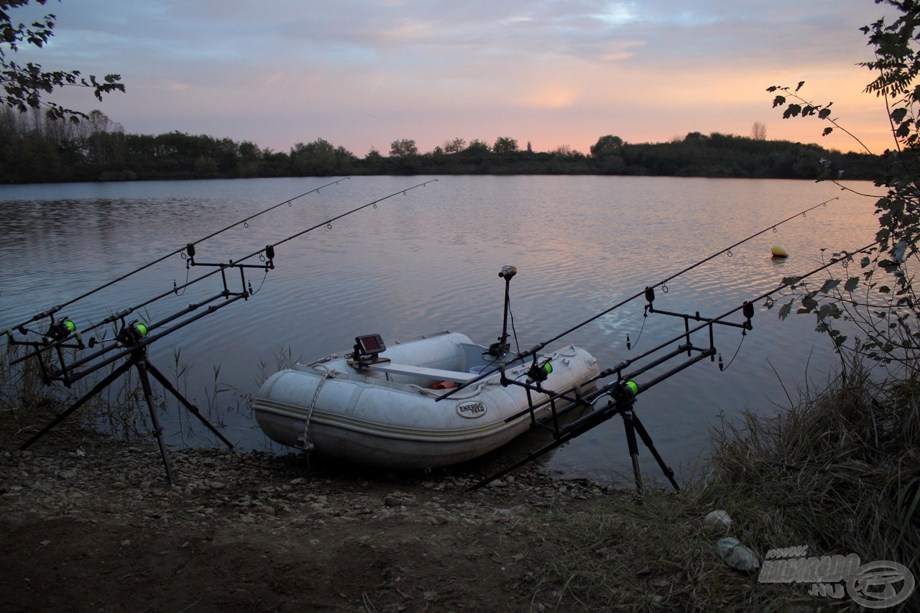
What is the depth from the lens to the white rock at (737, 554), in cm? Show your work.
Edges: (718, 540), (756, 570)
True size parallel to the image plane ~ 23.9 cm
Apparent size = sqrt((756 - 718)**2 + (570 - 540)**2) = 48 px
Focal length ~ 660 px
Distance from the camera = focal length * true size / apparent size = 660 * 23.9 / 48 = 328.6 cm
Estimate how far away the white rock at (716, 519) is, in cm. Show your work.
Edges: (703, 520), (732, 520)
True size parallel to the image plane ~ 15.6 cm
Apparent size = 732 - 703 = 29 px
Distance from the camera = focal length * true size / apparent size = 660 * 15.6 / 29 = 355.0 cm
